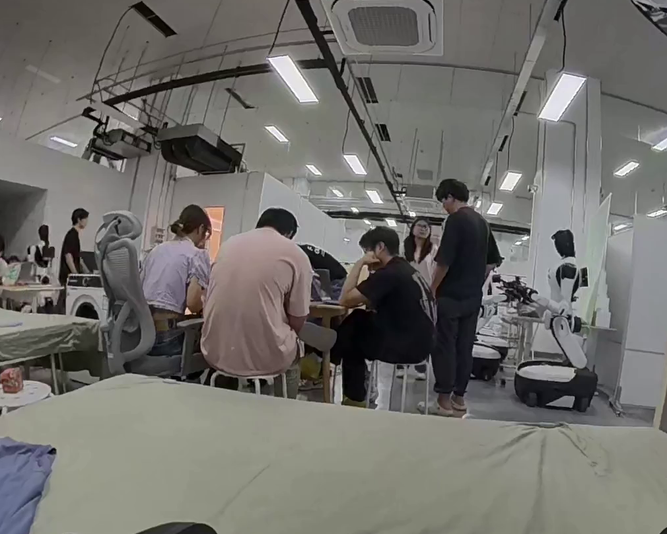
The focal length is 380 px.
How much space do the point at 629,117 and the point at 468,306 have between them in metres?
5.922

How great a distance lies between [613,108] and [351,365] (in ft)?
21.418

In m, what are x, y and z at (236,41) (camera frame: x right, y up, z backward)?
(-1.820, 3.754, -5.656)

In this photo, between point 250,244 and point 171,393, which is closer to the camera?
point 171,393

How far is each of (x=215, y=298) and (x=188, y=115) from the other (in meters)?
6.672

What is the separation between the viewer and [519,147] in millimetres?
6278

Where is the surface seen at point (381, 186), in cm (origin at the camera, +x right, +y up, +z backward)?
(98.5, 178.7, -820.3)

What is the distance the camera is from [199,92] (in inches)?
272.01

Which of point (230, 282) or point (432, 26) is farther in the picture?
point (432, 26)

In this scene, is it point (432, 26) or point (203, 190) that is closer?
point (432, 26)

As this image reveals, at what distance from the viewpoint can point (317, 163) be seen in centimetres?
827.9

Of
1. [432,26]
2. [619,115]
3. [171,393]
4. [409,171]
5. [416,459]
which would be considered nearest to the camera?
[416,459]

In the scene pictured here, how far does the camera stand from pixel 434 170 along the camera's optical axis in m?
7.846

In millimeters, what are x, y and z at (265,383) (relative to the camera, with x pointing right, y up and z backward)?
(-335, -523, -1701)

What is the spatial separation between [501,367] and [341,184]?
5624mm

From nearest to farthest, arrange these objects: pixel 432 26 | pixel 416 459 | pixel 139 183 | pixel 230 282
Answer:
pixel 416 459 → pixel 230 282 → pixel 432 26 → pixel 139 183

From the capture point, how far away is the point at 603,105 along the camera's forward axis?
5175mm

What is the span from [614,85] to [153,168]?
27.625 feet

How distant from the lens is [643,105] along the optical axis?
4835 millimetres

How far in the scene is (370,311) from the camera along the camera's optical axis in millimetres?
2208

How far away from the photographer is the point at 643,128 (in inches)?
198.09

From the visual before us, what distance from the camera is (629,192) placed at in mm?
5370

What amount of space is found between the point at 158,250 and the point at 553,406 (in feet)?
10.137
